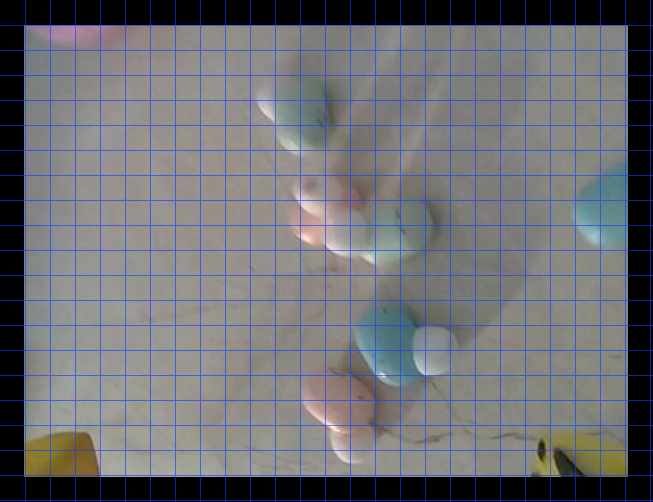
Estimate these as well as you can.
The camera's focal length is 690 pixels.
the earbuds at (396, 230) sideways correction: 2.2 cm right.
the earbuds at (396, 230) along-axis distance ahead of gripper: 8.8 cm.
